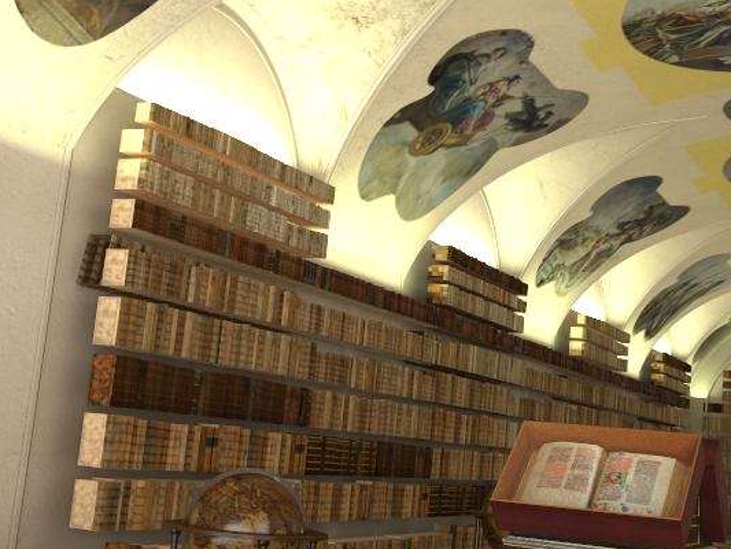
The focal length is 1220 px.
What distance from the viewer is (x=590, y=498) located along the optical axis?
7841 millimetres

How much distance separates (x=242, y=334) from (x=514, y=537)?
598 cm

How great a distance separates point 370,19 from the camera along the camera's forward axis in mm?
14248

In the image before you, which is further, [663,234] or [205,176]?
[663,234]

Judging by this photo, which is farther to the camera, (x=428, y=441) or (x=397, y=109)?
(x=428, y=441)

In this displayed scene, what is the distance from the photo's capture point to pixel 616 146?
20356mm

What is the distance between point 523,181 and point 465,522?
607cm

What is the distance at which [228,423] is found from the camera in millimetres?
14448

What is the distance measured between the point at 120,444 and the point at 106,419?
0.95 feet

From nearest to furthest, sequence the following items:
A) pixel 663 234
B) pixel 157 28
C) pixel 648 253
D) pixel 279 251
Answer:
pixel 157 28 → pixel 279 251 → pixel 663 234 → pixel 648 253

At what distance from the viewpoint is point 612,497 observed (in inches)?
307

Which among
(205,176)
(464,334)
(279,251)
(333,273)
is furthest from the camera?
(464,334)

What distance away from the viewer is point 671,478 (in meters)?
7.82

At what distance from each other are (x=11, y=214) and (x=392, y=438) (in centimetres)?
901

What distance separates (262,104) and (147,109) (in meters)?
3.21

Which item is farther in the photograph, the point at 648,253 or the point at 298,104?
the point at 648,253

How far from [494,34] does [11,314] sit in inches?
277

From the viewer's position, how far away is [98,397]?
1155cm

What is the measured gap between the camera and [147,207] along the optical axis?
11.8 metres

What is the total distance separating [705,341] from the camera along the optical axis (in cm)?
3686

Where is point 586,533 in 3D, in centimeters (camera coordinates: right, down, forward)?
(142, 166, 787)

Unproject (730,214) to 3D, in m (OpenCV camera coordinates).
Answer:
(7.80, -1.28, 25.75)

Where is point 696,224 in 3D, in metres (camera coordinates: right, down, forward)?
(7.09, -1.07, 25.85)
